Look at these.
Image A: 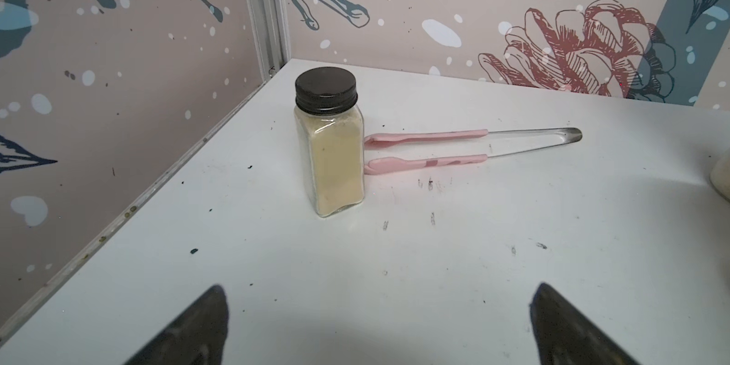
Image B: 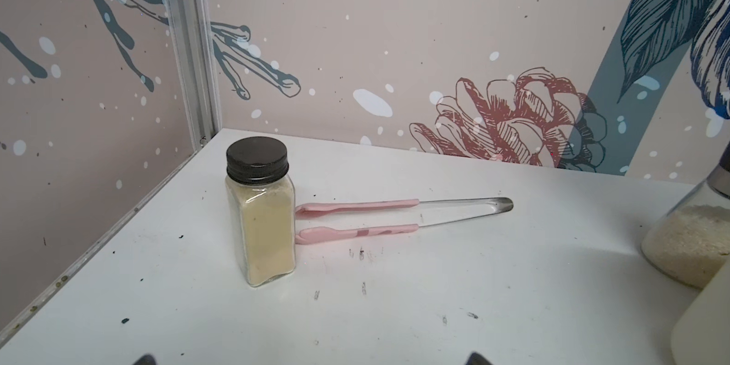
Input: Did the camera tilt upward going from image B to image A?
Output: no
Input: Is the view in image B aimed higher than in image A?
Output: yes
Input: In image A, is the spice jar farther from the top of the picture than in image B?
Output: no
